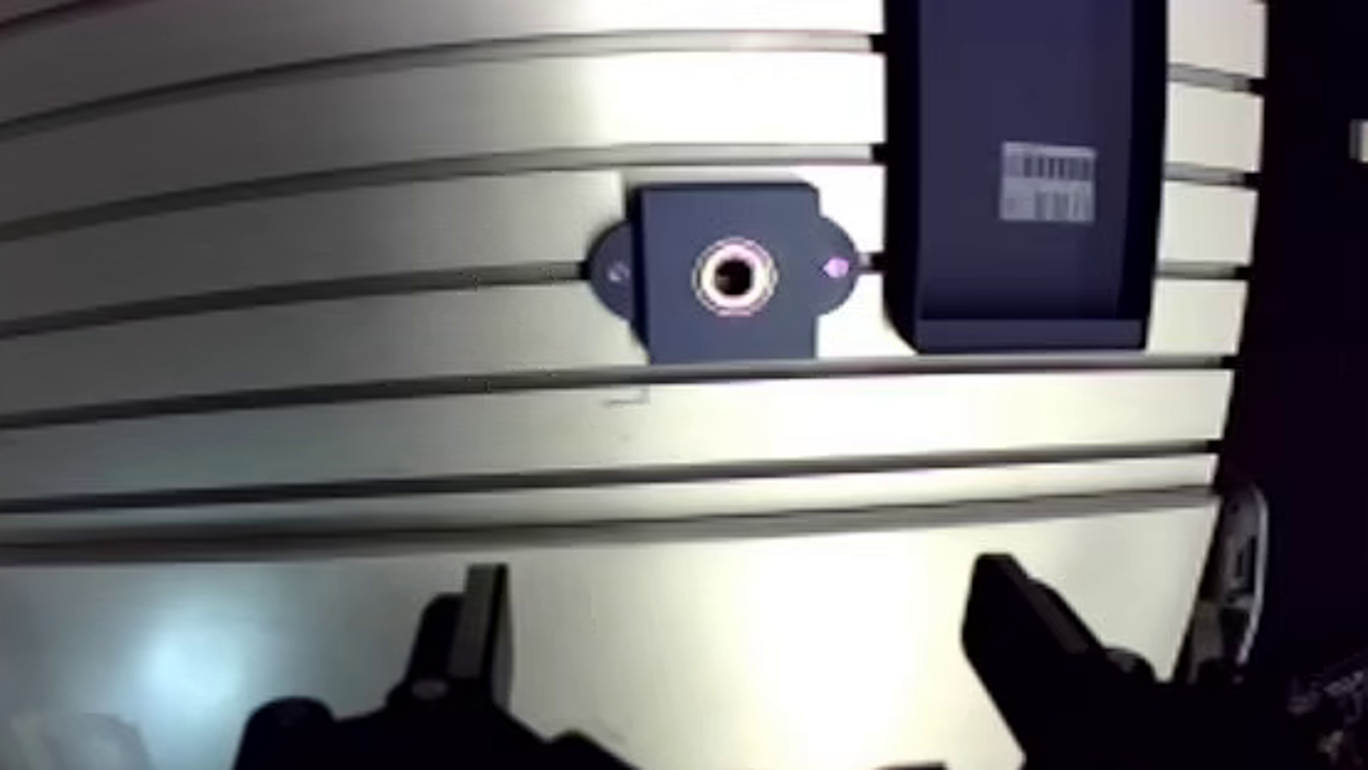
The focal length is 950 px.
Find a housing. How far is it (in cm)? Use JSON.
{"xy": [659, 233], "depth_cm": 37.9}
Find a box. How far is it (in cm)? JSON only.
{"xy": [1015, 271], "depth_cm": 40.1}
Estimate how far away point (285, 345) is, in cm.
42.6
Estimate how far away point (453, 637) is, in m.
0.14
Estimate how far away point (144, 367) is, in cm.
43.0
